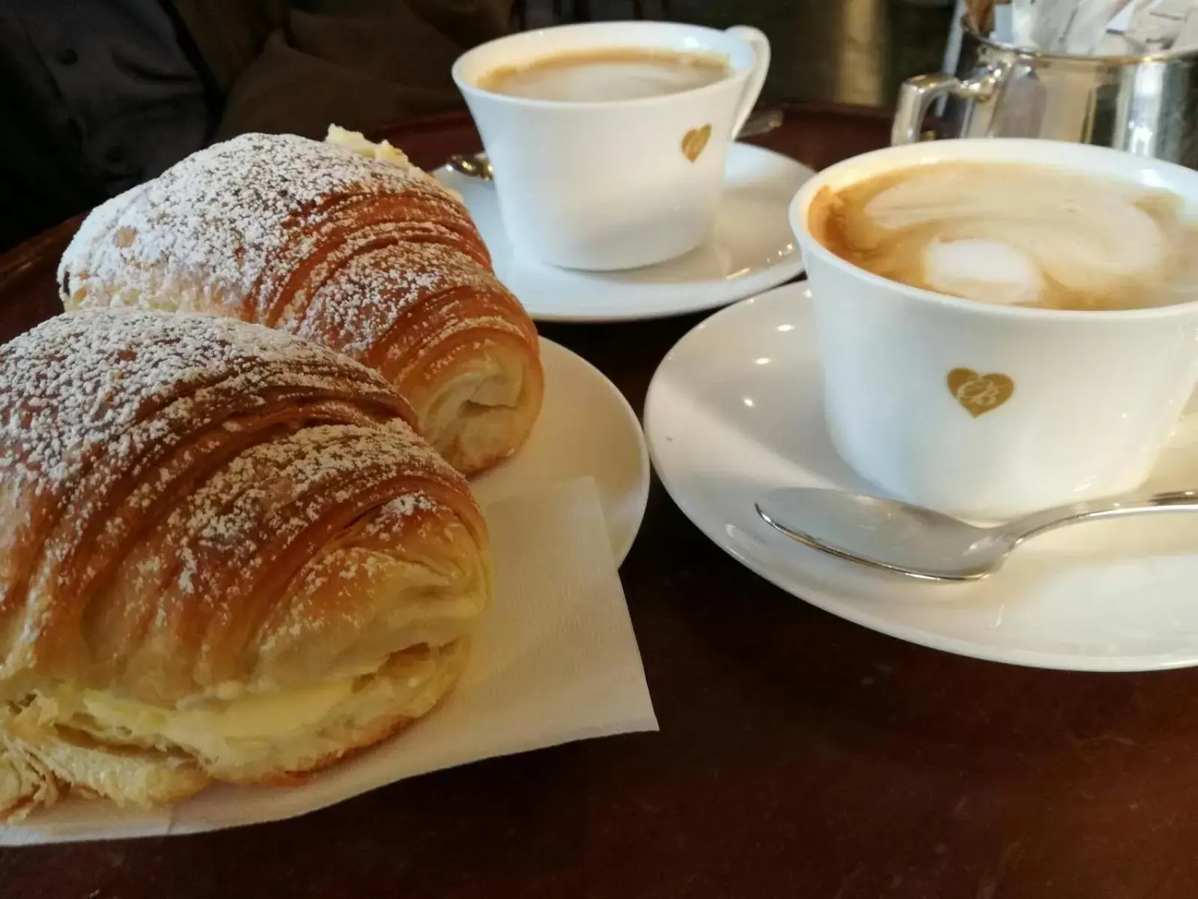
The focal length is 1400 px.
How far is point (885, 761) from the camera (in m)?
0.298
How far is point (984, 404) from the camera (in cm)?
31.7
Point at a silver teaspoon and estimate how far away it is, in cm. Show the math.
Location: (487, 169)
Endpoints: (446, 165), (782, 119)
Size in pixels = sqrt((782 - 446)**2 + (165 - 119)**2) = 339 px
True size ~ 12.4 cm
Distance = focal length * true size / size in pixels = 1400 * 12.4 / 339 = 51.2 cm
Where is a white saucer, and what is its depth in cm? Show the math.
Location: (674, 281)
Endpoints: (499, 277), (790, 231)
Size in pixels = sqrt((790 - 499)**2 + (277 - 231)**2) = 295 px
True size ~ 9.4 cm
Distance = focal length * true size / size in pixels = 1400 * 9.4 / 295 = 44.6 cm
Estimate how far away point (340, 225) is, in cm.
35.9
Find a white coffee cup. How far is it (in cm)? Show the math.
Location: (611, 147)
Endpoints: (496, 180), (752, 106)
Size in pixels = sqrt((752 - 496)**2 + (180 - 106)**2) = 266 px
True size ~ 8.4 cm
Distance = focal length * true size / size in pixels = 1400 * 8.4 / 266 = 44.2 cm
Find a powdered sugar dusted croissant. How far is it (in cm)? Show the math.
Location: (329, 275)
Endpoints: (120, 195), (537, 361)
Size in pixels = sqrt((537 - 120)**2 + (361 - 195)**2) = 449 px
True size ~ 11.5 cm
Distance = focal length * true size / size in pixels = 1400 * 11.5 / 449 = 35.9 cm
